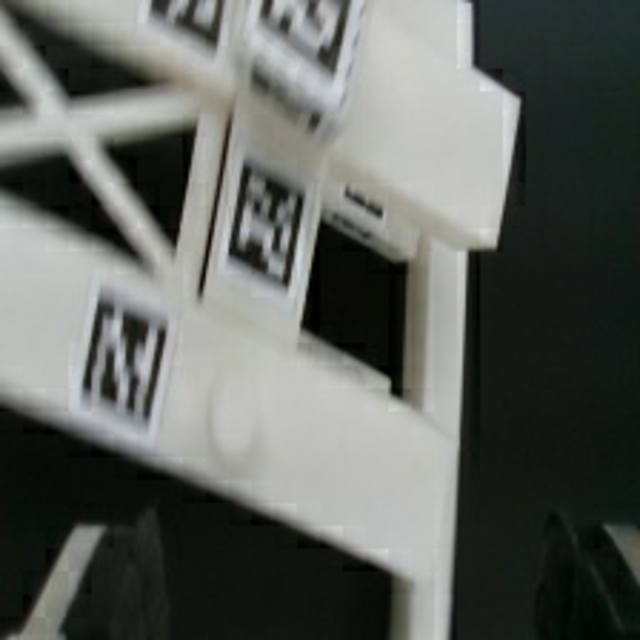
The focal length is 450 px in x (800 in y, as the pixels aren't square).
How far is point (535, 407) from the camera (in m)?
0.27
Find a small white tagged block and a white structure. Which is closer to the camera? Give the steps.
Small white tagged block: at (301, 55), depth ≈ 10.8 cm
White structure: at (218, 392), depth ≈ 13.2 cm
Compare the depths: 10.8 < 13.2
Closer: small white tagged block
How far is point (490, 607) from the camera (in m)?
0.27
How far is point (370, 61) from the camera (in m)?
0.14
